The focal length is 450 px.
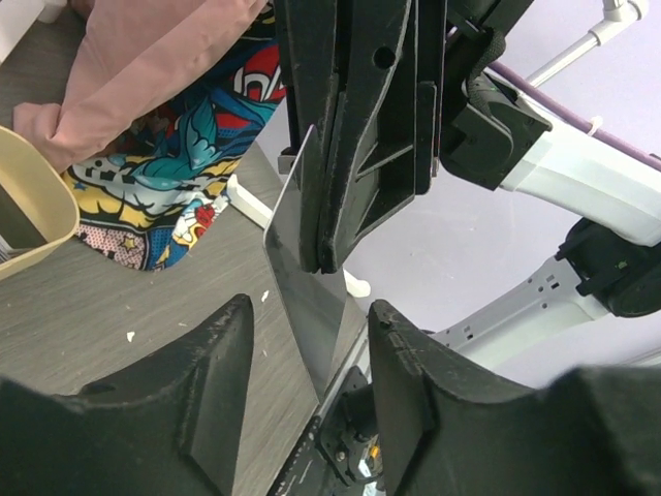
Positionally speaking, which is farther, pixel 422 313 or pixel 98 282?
pixel 422 313

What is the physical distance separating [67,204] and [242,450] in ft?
0.871

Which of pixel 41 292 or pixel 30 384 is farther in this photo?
pixel 41 292

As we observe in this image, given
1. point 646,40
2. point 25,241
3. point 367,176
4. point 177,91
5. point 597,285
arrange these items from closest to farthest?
point 367,176 < point 25,241 < point 177,91 < point 597,285 < point 646,40

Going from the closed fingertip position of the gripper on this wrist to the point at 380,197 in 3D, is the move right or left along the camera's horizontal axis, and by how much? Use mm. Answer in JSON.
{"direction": "right", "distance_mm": 30}

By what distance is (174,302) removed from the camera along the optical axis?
43.8 cm

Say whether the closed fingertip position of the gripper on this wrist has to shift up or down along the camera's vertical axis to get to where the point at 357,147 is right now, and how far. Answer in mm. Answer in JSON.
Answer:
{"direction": "up", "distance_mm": 54}

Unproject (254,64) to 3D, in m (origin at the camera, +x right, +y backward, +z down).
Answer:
(-0.064, -0.375, -0.155)

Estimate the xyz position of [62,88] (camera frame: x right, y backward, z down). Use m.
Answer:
(-0.282, -0.457, -0.168)

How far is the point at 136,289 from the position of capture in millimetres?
405

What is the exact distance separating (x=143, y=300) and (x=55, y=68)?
275 mm

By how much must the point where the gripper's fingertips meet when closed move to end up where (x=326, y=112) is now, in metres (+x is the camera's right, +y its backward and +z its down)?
(0.006, -0.014, -0.068)

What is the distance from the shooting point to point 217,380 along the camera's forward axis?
0.310 ft

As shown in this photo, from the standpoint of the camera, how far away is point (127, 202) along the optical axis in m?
0.414

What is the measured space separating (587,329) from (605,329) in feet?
0.091

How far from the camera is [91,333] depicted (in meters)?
0.342

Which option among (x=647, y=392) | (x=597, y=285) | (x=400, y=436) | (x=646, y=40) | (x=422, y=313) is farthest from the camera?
(x=422, y=313)

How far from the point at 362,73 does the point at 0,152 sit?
11.92 inches

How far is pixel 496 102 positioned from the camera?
276 mm

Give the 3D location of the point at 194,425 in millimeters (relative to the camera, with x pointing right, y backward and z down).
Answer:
(-24, -78, 31)

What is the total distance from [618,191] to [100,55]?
1.380 ft

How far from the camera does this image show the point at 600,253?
0.423 metres

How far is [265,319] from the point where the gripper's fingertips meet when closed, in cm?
42.5

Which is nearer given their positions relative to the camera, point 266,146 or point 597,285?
point 597,285

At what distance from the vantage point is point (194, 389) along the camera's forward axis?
78 millimetres

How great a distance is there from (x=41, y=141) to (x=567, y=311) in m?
0.494

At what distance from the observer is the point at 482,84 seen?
28.5 cm
